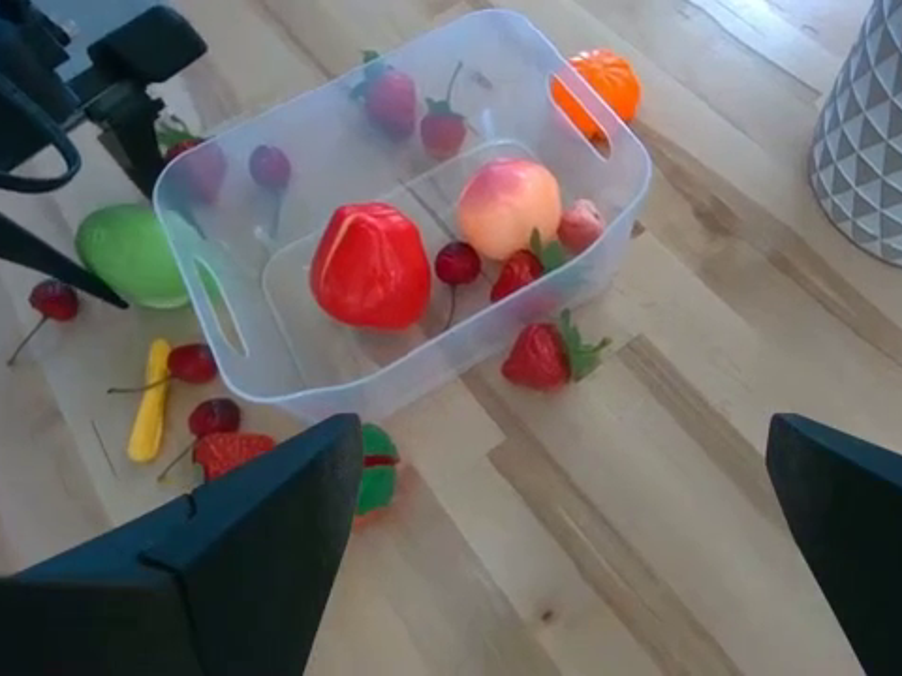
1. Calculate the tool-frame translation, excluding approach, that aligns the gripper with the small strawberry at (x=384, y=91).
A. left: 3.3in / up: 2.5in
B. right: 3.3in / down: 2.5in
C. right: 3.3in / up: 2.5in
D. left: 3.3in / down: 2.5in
A
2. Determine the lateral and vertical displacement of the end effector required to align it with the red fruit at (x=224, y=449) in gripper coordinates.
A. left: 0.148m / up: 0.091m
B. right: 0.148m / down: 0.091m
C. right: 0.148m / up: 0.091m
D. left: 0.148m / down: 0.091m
D
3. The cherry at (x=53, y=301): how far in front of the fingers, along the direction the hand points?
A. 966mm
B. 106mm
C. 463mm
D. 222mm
D
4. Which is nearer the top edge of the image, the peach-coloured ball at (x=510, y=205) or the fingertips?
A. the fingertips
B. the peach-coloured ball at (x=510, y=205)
B
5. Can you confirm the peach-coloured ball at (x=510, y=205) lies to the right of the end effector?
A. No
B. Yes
A
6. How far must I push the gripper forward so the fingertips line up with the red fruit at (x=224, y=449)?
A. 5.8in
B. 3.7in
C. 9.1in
A
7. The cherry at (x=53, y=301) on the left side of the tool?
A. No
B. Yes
B
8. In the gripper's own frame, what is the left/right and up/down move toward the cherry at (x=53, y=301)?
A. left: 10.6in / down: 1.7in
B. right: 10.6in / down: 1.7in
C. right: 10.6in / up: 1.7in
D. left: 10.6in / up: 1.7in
A
